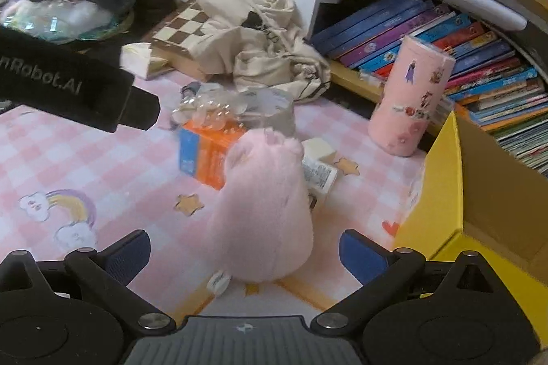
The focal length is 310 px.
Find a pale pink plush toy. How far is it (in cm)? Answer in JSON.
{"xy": [260, 233], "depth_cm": 19.1}
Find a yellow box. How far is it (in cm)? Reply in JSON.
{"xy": [473, 197], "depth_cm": 30.1}
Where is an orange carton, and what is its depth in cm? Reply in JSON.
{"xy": [204, 147], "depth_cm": 28.1}
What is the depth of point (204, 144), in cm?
27.9
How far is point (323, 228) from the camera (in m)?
0.282
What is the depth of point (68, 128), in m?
0.332
